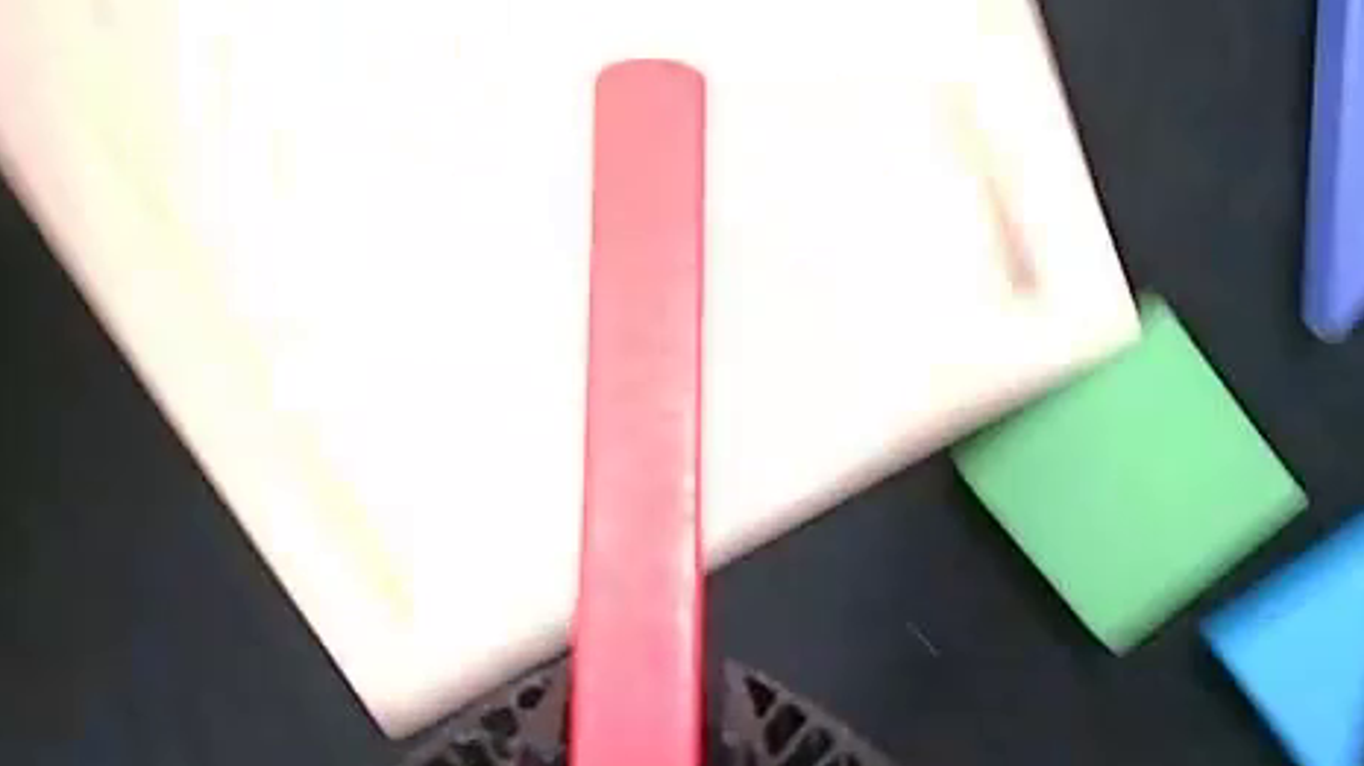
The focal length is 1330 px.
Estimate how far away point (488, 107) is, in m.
0.174
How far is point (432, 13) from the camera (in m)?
0.170
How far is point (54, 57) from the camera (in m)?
0.166
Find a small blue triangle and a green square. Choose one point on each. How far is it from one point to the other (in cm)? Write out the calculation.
Small blue triangle: at (1306, 641), depth ≈ 20.3 cm
Green square: at (1136, 485), depth ≈ 19.2 cm
Offset across the image ≈ 3.7 cm
Depth offset = 20.3 − 19.2 = 1.1 cm
Total distance = √(offset across the image² + depth offset²) = √(3.7² + 1.1²) = 3.9 cm
